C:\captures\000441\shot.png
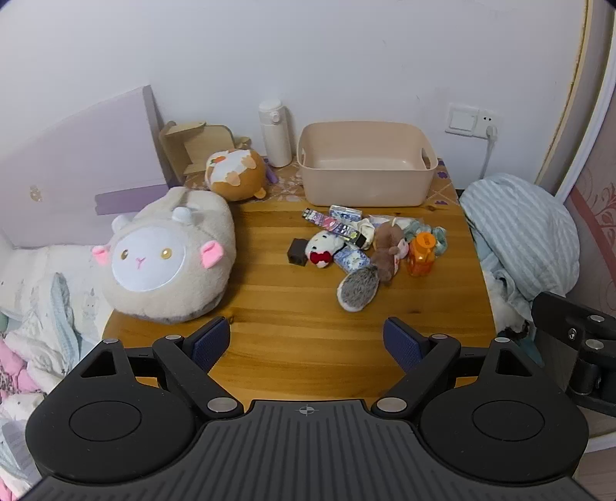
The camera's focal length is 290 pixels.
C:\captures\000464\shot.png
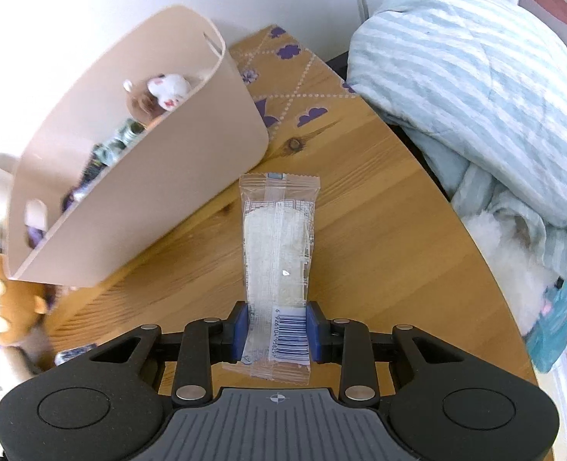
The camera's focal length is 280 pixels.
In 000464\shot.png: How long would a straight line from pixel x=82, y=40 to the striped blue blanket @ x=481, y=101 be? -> 42.3 centimetres
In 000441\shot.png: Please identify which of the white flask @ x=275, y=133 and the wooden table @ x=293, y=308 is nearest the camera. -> the wooden table
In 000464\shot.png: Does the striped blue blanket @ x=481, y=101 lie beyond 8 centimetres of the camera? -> yes
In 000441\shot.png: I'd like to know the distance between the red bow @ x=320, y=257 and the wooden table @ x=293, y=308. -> 10.6 centimetres
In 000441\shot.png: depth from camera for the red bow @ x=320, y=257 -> 52.5 centimetres
